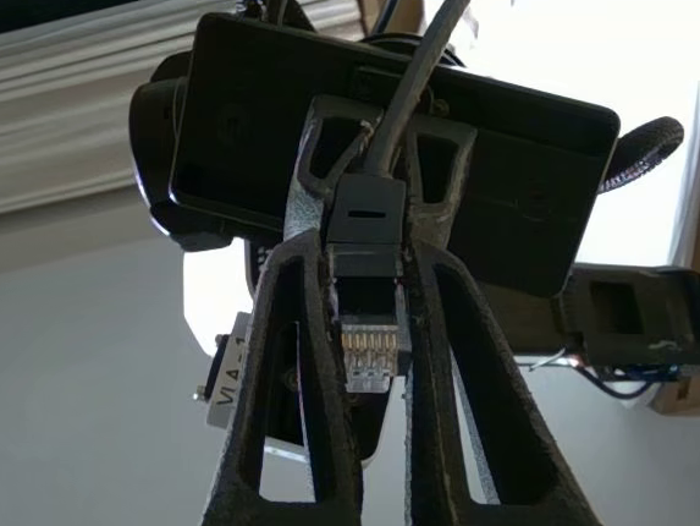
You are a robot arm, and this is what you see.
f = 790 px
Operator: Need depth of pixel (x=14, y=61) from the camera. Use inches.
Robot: approximately 102.0 inches
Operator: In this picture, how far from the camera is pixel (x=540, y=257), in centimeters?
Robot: approximately 20.8 centimeters
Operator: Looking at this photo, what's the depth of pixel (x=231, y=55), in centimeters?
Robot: approximately 20.2 centimeters
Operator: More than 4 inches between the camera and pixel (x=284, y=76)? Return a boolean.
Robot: true
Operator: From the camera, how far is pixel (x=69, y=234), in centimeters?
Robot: approximately 290.3 centimeters
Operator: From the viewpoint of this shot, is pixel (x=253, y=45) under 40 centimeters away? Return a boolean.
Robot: true
